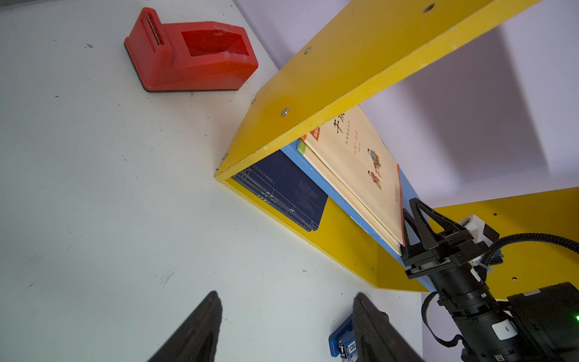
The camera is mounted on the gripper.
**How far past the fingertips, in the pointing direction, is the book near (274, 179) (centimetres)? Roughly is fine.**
roughly 24 cm

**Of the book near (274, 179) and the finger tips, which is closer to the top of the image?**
the book near (274, 179)

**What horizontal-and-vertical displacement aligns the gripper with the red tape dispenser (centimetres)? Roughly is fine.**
left: 12 cm, up: 11 cm

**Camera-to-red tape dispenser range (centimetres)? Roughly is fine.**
roughly 25 cm

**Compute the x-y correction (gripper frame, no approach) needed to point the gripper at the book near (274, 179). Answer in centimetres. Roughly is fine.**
left: 2 cm, down: 5 cm

